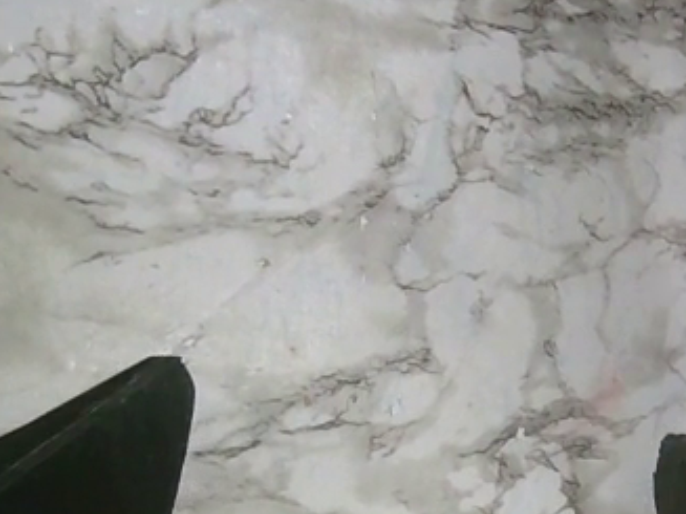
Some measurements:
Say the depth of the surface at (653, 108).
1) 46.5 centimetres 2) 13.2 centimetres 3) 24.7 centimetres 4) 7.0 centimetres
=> 1) 46.5 centimetres
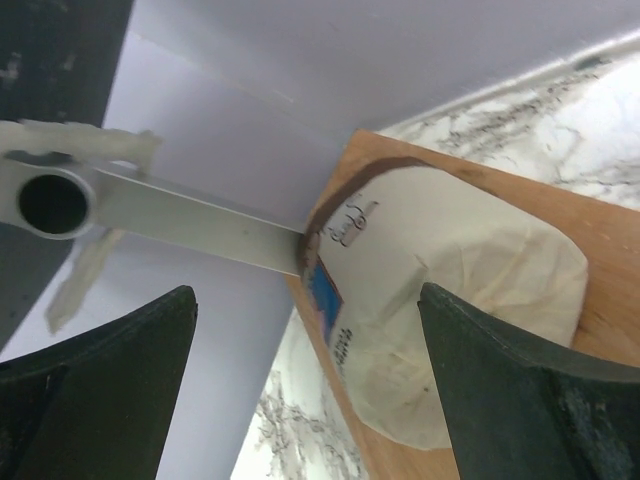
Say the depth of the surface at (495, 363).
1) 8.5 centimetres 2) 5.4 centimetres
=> 1) 8.5 centimetres
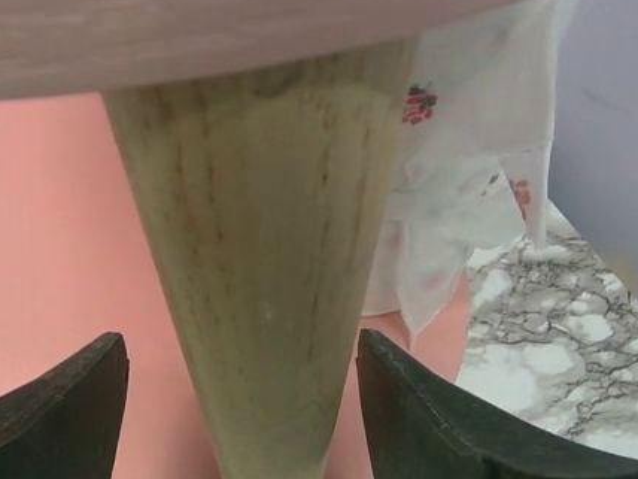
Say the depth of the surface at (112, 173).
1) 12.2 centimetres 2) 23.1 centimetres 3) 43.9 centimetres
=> 2) 23.1 centimetres
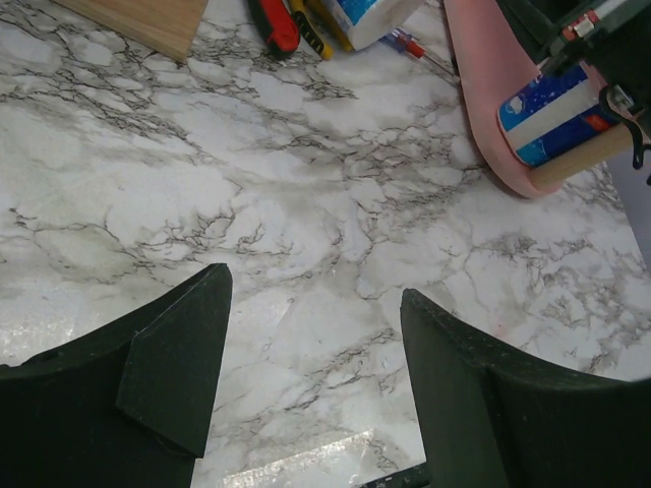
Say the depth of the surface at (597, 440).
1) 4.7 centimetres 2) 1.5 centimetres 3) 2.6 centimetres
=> 1) 4.7 centimetres
